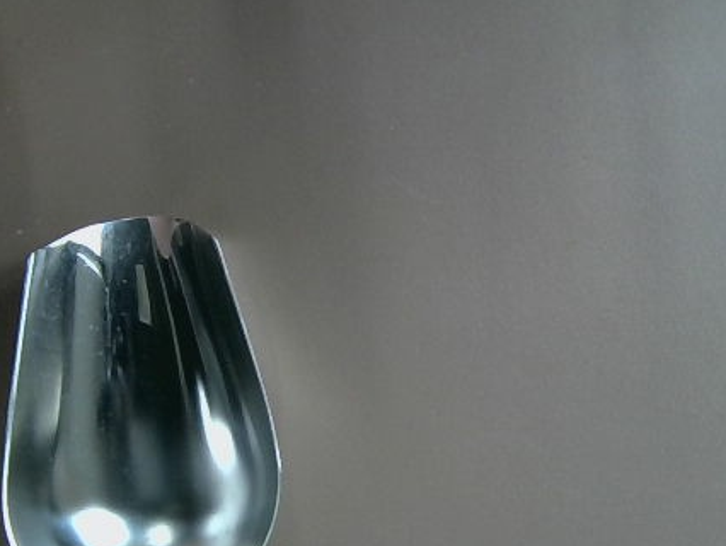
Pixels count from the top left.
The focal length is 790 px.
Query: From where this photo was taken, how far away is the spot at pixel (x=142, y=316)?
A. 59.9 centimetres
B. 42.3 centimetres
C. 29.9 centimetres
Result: C
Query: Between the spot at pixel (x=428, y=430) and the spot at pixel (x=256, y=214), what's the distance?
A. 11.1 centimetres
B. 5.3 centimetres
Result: A
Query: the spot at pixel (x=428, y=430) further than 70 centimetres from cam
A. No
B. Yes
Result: A
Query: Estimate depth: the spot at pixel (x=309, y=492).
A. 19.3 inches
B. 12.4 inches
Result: B
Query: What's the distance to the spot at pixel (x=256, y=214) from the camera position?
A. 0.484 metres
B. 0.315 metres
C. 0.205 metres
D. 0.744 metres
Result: B
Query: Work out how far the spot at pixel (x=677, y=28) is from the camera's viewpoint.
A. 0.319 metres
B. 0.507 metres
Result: A
